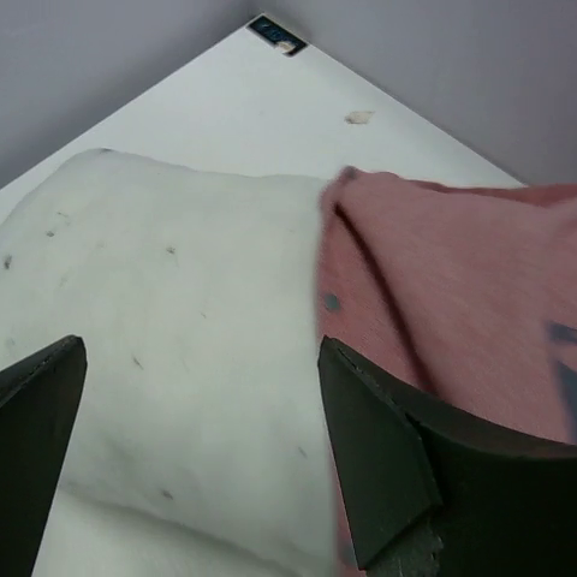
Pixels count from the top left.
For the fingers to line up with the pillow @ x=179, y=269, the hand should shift 0.9 in to the left.
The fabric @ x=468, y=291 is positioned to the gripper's right.
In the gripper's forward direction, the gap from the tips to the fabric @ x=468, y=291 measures 3.1 in.
